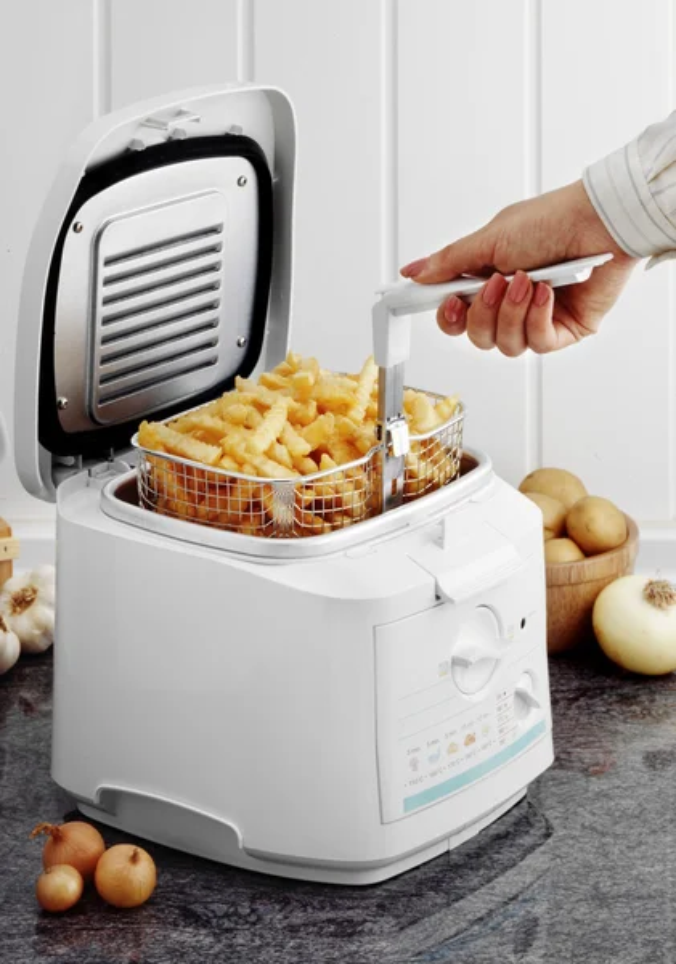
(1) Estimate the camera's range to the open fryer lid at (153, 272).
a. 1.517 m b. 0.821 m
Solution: a. 1.517 m
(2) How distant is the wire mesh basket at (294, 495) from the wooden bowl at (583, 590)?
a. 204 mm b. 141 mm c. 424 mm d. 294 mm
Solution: c. 424 mm
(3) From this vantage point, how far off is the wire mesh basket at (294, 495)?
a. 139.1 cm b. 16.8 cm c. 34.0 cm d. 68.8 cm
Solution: a. 139.1 cm
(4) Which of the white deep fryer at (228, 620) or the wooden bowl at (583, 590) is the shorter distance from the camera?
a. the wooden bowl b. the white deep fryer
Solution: b. the white deep fryer
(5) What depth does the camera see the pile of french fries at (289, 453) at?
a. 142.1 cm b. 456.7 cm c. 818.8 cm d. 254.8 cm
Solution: a. 142.1 cm
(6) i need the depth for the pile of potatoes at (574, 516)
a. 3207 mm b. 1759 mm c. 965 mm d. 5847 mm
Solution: b. 1759 mm
